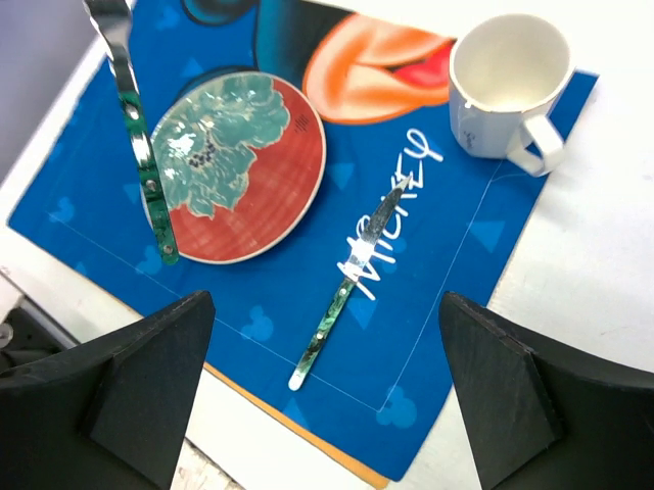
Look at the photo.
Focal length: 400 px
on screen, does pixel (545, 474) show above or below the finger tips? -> In the 2D image, pixel (545, 474) is below the finger tips.
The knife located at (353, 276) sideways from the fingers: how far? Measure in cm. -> Looks like 2.8 centimetres to the right.
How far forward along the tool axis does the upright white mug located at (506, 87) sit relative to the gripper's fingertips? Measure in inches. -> Roughly 9.5 inches ahead of the tips.
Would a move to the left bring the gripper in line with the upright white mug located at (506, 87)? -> Nope.
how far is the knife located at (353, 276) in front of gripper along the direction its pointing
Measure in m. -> I'd say 0.151 metres.
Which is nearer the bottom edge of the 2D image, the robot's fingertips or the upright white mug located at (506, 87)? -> The robot's fingertips are nearer the bottom of the 2D image than the upright white mug located at (506, 87).
